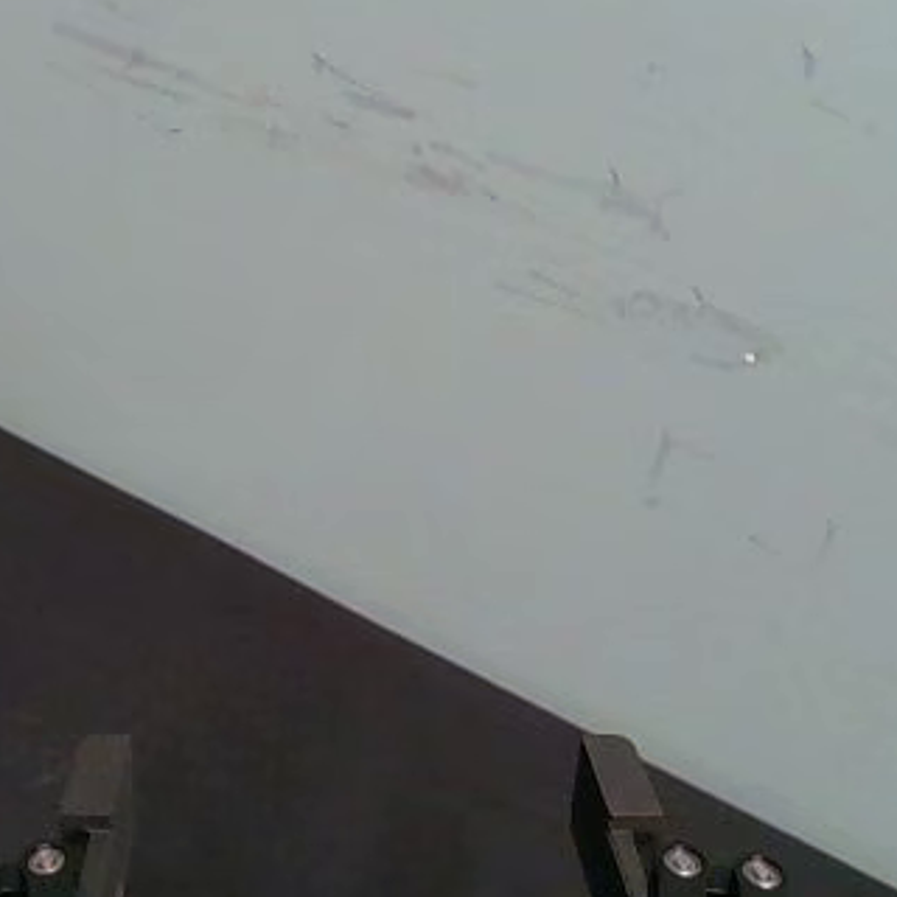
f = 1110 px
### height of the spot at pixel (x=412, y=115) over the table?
7.0 inches

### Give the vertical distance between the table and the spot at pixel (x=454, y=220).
5.9 inches

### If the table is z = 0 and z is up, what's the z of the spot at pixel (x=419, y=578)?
0.8 inches

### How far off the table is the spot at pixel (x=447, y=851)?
0.0 inches

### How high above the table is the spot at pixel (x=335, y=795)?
0.0 inches

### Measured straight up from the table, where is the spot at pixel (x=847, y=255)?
7.5 inches

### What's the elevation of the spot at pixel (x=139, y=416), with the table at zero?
1.1 inches

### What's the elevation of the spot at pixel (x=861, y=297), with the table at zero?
7.1 inches

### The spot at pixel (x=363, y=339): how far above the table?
3.9 inches

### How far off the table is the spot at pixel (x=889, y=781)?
1.3 inches

